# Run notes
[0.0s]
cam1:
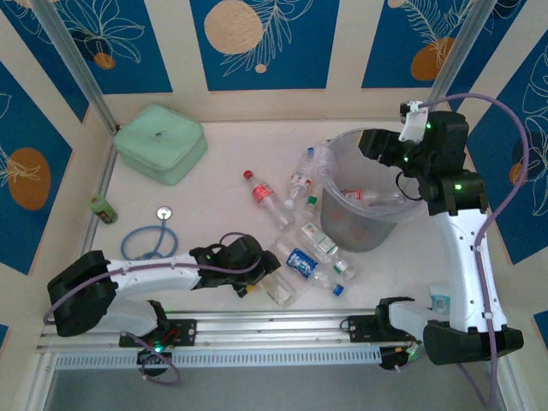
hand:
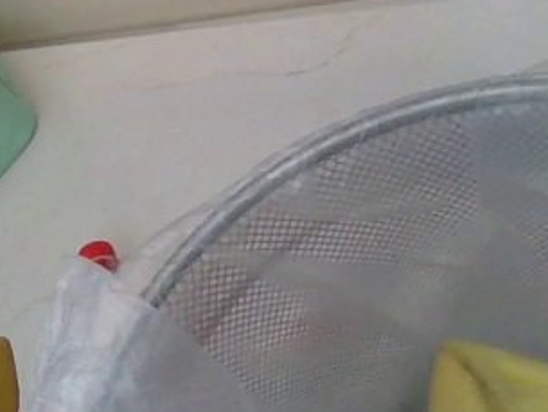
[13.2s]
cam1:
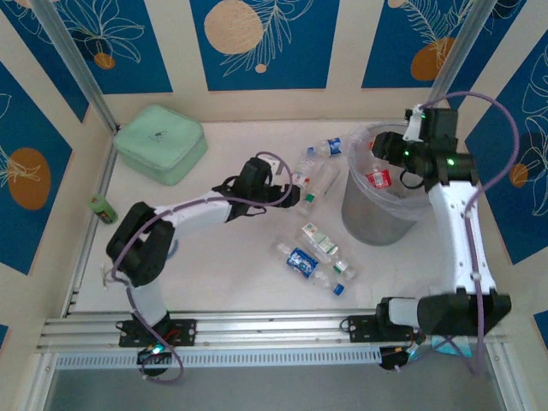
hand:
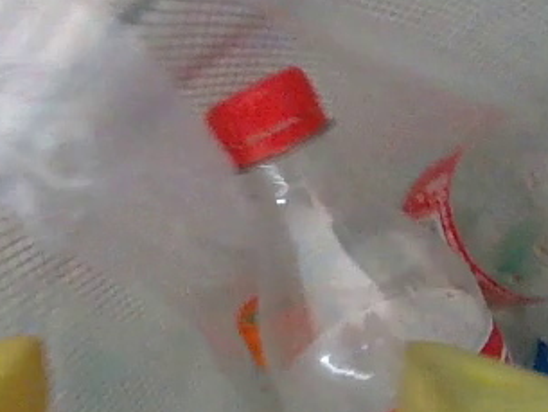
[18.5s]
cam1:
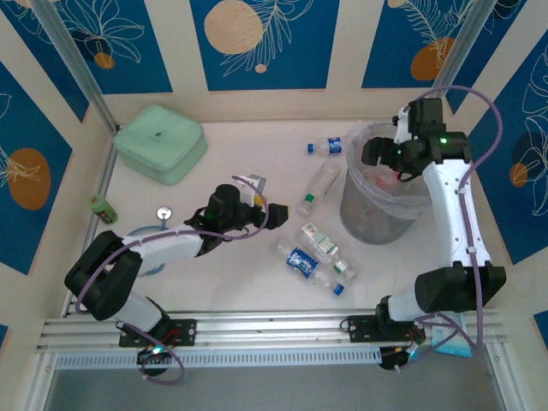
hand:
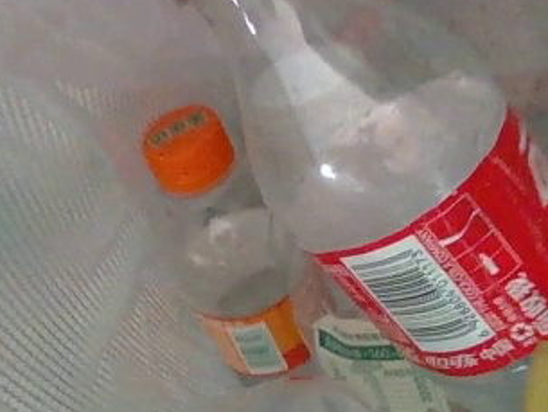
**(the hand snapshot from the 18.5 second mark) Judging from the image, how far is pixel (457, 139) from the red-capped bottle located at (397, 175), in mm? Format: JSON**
{"value_mm": 14}

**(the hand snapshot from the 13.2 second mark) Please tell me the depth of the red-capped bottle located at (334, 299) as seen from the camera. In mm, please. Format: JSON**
{"value_mm": 191}

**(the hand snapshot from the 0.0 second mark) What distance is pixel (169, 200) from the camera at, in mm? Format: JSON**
{"value_mm": 608}

